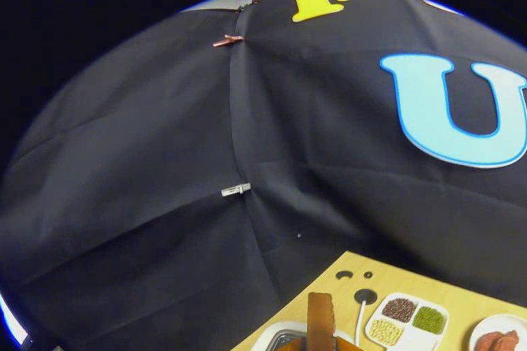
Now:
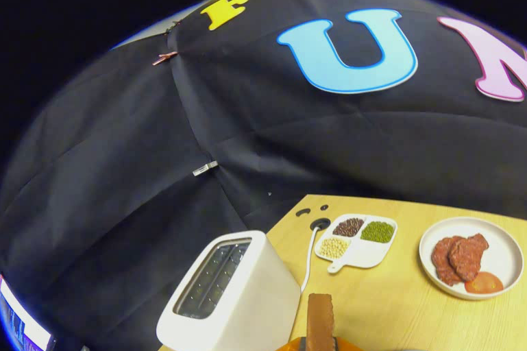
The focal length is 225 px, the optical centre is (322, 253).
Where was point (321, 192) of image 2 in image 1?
[361, 251]
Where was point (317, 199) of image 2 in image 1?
[359, 262]
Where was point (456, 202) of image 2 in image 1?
[495, 290]
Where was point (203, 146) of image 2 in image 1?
[239, 162]
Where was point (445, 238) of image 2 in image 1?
[488, 334]
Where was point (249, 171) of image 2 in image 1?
[285, 206]
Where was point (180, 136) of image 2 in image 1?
[218, 143]
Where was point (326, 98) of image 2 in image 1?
[413, 155]
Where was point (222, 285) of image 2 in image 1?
out of view
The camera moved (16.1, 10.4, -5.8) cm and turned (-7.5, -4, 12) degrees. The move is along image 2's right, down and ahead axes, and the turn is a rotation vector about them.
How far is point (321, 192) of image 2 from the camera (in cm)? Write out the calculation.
Same point in image 1: (361, 251)
Lens distortion: too large to triangulate
Estimated depth ≈ 73.1 cm
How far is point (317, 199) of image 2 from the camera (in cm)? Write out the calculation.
Same point in image 1: (359, 262)
Lens distortion: too large to triangulate
Estimated depth ≈ 71.4 cm
